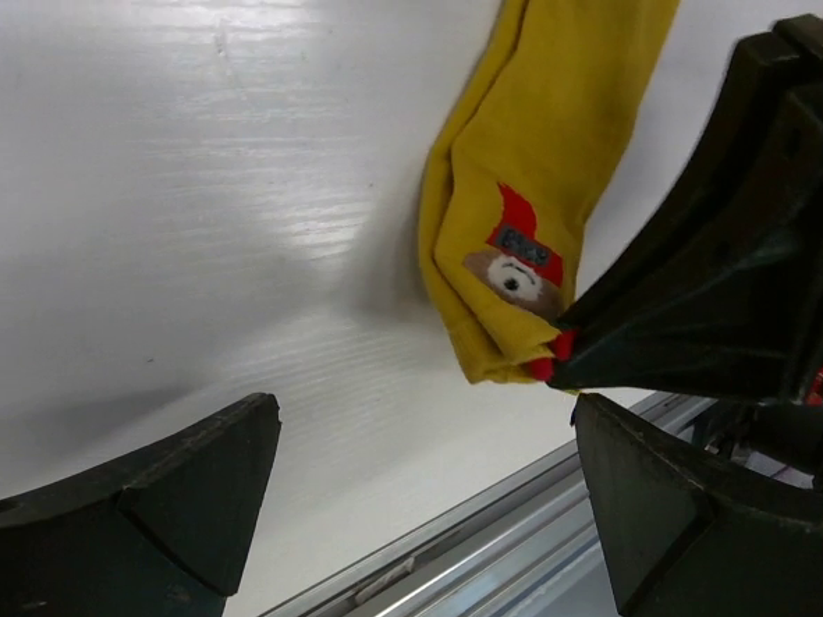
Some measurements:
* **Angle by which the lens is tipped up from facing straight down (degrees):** 41
